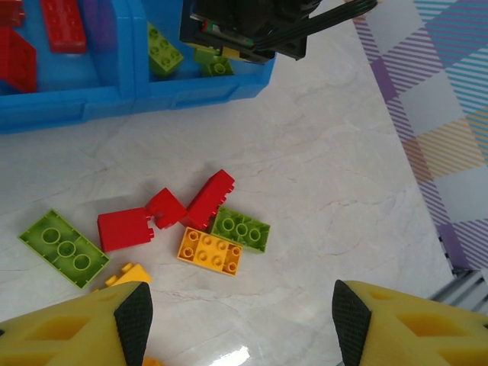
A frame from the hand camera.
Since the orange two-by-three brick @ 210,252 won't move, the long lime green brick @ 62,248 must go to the right in the image to meet it.
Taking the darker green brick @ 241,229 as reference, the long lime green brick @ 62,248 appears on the left side in the photo.
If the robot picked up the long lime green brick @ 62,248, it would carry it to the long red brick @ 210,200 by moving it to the right in the frame.
